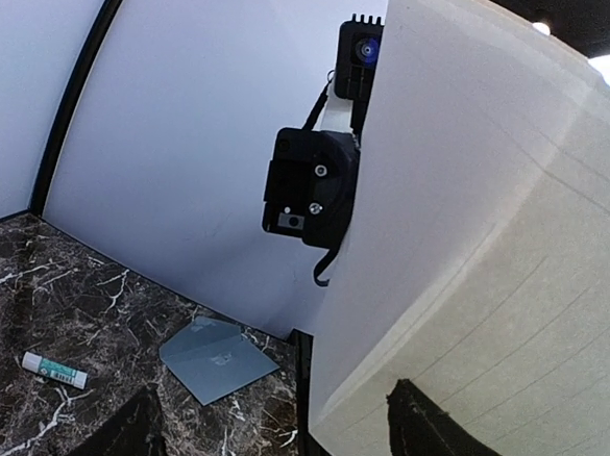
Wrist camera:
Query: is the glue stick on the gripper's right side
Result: No.
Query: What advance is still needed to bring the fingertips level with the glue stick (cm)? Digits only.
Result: 19.2
